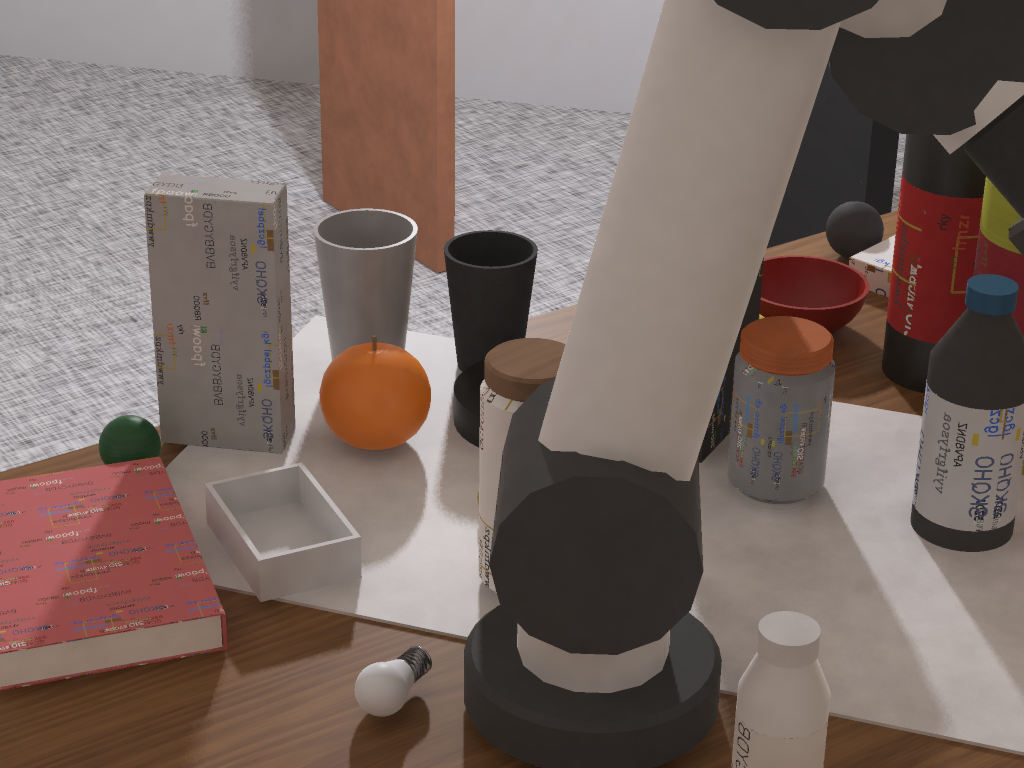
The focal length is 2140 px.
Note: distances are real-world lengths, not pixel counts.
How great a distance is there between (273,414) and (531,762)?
0.37 m

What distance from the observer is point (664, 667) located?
3.760 ft

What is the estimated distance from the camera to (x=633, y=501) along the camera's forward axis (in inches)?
41.32

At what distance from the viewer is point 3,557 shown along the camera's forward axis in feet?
4.11

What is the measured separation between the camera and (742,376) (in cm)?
133.8

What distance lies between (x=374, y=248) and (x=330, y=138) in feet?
8.31

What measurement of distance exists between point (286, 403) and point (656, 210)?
1.562ft

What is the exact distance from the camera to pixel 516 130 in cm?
438.6

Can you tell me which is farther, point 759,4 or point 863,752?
point 863,752

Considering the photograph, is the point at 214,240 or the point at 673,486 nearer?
the point at 673,486

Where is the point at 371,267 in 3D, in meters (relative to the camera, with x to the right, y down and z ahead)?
(-0.096, -0.079, 1.459)

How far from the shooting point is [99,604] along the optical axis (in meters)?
1.21

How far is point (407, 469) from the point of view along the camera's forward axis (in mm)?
1401

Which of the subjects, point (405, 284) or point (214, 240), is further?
point (405, 284)

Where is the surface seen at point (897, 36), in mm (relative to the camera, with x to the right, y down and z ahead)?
(186, -168, 1032)

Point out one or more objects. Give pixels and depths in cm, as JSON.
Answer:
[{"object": "bottle", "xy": [783, 697], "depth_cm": 103.0}, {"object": "ball", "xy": [854, 228], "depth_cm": 168.6}]

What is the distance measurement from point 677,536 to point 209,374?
17.59 inches

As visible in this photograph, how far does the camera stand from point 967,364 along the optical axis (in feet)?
4.17
